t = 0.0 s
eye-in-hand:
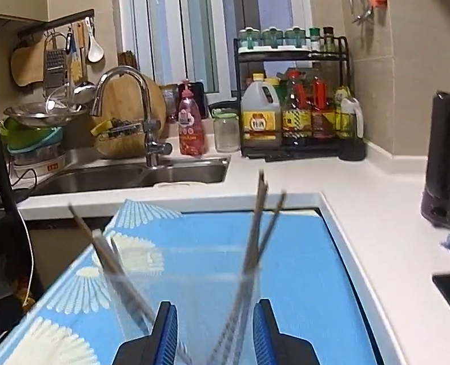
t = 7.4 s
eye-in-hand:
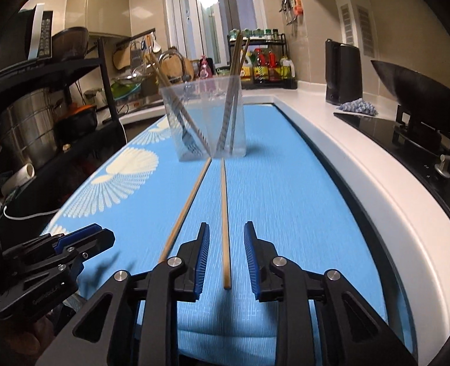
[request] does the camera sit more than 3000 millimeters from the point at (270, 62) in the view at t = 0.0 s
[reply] no
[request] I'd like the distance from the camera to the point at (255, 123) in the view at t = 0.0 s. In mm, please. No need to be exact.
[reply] 1165
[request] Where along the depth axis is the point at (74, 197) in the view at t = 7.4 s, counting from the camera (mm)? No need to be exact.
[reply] 278
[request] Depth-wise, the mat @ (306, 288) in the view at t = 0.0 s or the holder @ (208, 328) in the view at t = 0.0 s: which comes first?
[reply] holder
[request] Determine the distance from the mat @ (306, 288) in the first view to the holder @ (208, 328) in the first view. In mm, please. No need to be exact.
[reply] 248
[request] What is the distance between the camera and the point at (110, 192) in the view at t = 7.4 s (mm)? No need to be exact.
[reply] 296
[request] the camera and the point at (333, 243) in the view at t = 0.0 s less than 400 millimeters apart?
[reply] no
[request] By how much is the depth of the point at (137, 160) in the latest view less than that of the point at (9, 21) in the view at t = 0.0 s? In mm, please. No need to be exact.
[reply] 720
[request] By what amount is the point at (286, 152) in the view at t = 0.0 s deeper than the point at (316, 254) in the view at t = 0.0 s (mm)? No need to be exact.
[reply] 543
